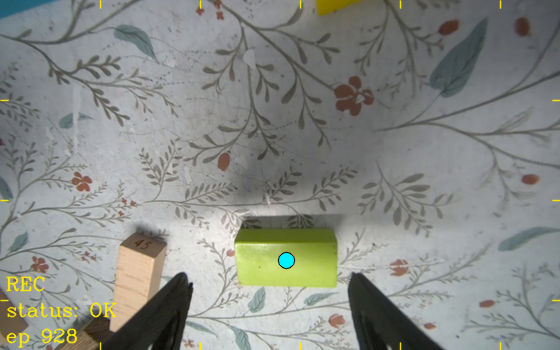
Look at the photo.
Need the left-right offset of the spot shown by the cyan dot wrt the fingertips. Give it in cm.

Right 0.8 centimetres

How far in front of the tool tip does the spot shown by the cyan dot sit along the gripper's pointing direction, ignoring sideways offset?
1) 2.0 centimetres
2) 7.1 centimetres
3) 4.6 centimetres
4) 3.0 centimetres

1

